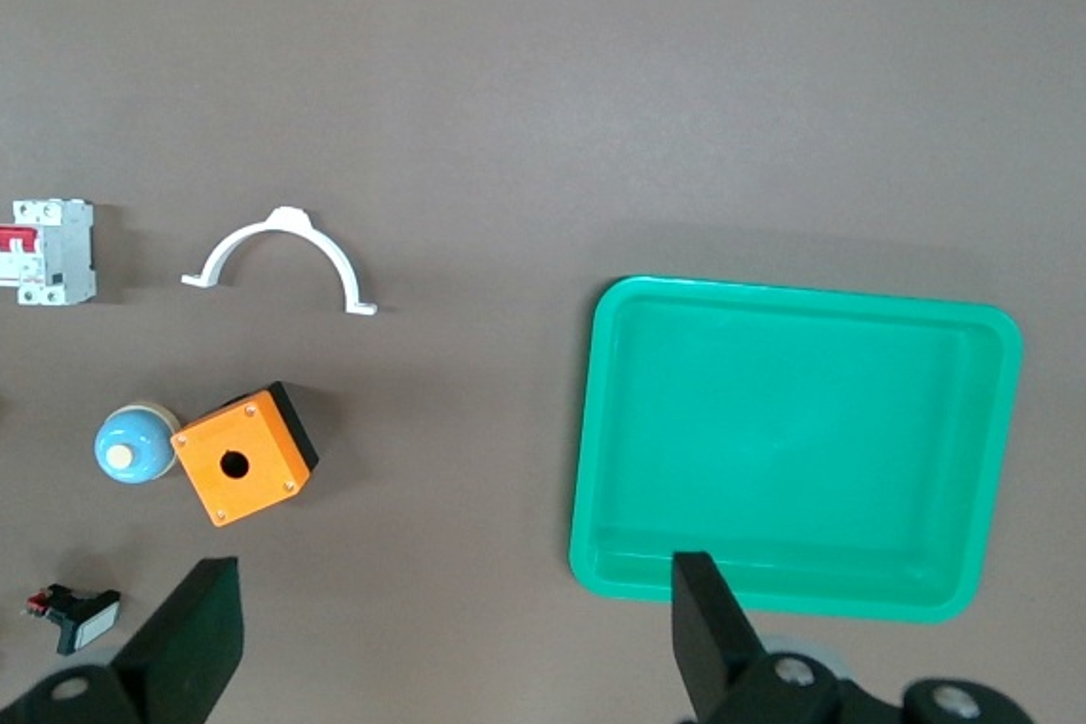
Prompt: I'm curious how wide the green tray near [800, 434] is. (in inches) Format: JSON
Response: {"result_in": 13.0}

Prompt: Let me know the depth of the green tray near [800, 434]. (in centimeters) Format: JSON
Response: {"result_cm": 59.9}

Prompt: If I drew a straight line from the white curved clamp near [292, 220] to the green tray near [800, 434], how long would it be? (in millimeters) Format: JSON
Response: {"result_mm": 442}

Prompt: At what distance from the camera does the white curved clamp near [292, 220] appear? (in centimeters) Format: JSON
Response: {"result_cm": 56.8}

